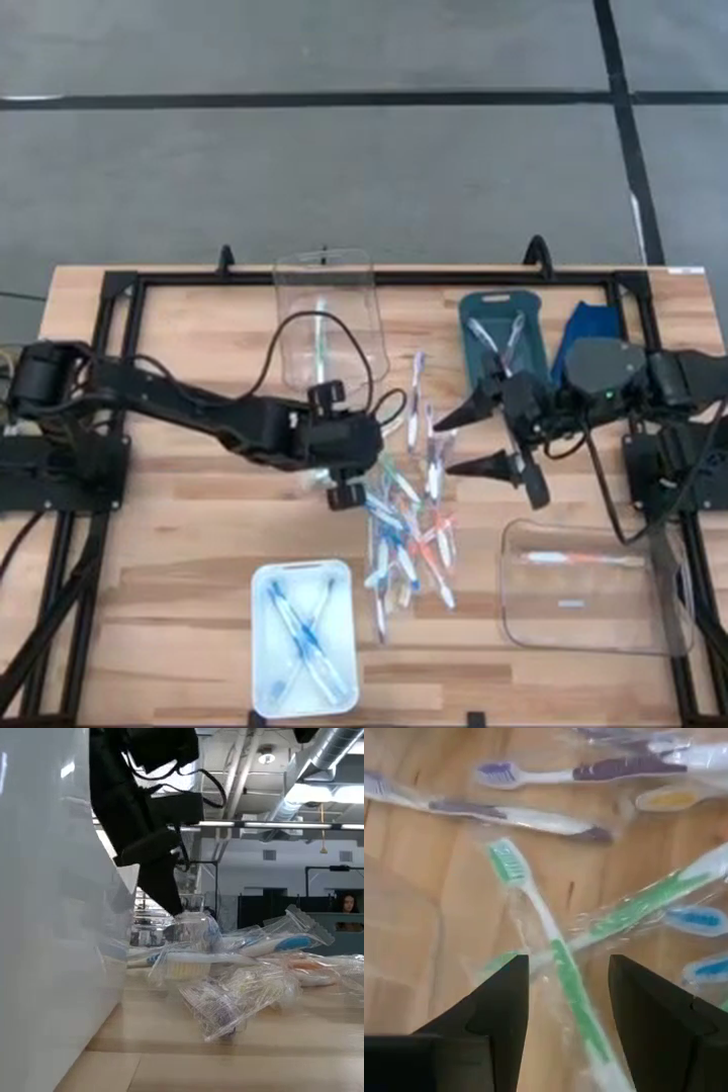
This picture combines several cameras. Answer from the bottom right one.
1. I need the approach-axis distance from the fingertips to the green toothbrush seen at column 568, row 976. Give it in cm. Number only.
5.6
